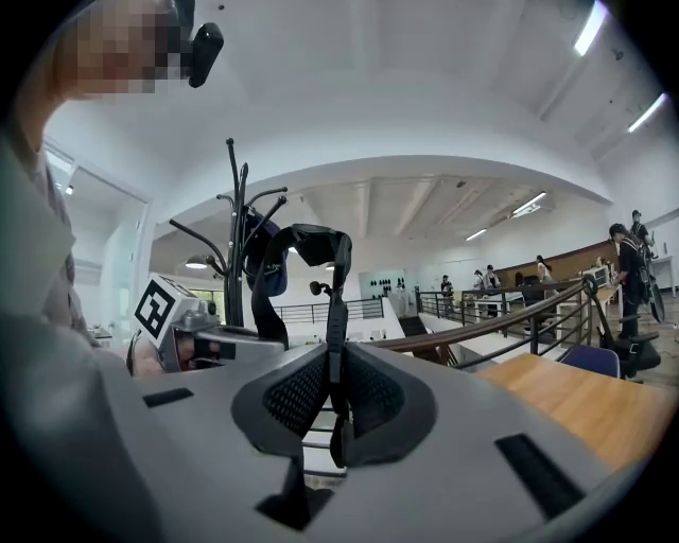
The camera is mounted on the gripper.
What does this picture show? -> It shows a wide fisheye view of a bright, white-walled indoor space with a dark coat stand, a curved railing and several people in the background.
Which one is more distant from the lens: the point seen at (234,245) or point (256,198)? -> Point (256,198) sits farther back.
Which of point (428,132) and point (371,255) is the camera farther from? -> The farther one is point (371,255).
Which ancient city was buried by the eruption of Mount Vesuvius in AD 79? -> Pompeii was buried by the eruption, along with nearby towns such as Herculaneum.
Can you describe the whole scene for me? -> A fisheye camera looks across an upper level of a bright room with white walls and strip lights on the ceiling. A grey surface with black parts fills the foreground, and a person with a blurred face is close by on the left. Beyond a curved railing, several people are standing near tables on the right.
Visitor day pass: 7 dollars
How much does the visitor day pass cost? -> 7 dollars
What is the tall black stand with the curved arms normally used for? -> Hanging coats, hats and bags
